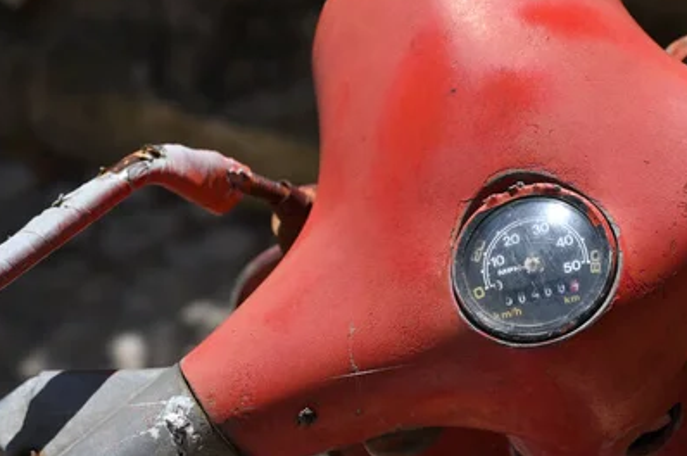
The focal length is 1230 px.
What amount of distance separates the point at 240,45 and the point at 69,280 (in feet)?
2.15

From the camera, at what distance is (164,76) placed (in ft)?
9.14

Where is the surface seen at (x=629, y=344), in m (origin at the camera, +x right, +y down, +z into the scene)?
(0.22, 0.09, 0.95)

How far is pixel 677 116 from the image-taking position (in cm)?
97

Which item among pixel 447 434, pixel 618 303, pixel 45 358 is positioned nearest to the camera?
pixel 618 303

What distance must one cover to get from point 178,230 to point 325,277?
5.69 feet

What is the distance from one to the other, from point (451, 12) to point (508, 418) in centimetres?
34

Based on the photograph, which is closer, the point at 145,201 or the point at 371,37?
the point at 371,37

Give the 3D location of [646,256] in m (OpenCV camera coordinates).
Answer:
(0.23, 0.02, 0.94)

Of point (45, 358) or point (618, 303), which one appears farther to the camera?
point (45, 358)

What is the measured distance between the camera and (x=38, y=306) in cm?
258

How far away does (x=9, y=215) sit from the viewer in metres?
2.77

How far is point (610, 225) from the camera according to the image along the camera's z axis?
0.95 m

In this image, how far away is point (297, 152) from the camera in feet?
8.55

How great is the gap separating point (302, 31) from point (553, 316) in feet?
6.31

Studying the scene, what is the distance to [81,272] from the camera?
2657 millimetres

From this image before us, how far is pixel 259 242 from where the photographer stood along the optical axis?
2.64 meters

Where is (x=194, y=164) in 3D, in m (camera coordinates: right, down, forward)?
(-0.14, -0.06, 1.12)

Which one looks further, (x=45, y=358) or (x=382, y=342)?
(x=45, y=358)

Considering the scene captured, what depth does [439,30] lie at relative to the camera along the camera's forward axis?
1025mm

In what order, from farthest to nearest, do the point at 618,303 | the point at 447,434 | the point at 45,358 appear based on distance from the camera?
the point at 45,358 → the point at 447,434 → the point at 618,303

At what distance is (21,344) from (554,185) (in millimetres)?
1764

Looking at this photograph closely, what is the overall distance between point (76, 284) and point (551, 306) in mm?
1833
